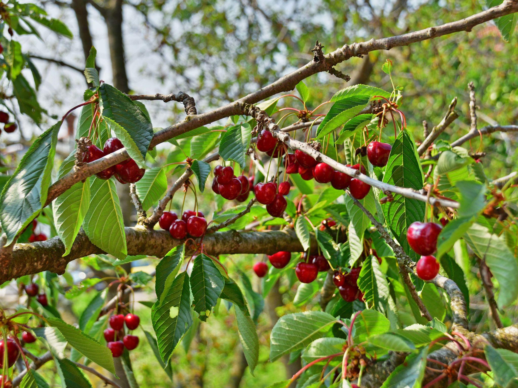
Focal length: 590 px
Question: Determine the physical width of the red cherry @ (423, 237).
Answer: 2.0 cm

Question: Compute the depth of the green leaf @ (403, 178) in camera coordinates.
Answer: 45.9 cm

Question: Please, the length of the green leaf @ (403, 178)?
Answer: 9.5 cm

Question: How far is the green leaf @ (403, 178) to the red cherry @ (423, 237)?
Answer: 10.3 cm

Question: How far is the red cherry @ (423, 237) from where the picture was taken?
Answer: 36.4 cm

